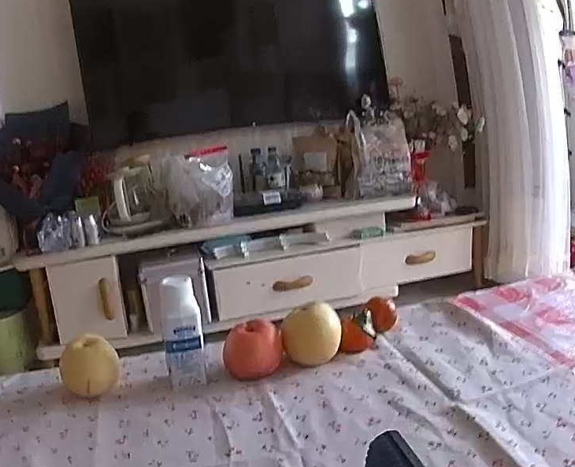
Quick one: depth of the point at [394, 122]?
183.8 centimeters
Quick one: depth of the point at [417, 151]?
186.2 centimeters
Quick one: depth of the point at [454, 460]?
40.3 centimeters
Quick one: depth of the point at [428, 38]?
206.1 centimeters
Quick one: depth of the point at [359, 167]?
178.1 centimeters
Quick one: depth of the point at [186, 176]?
156.1 centimeters
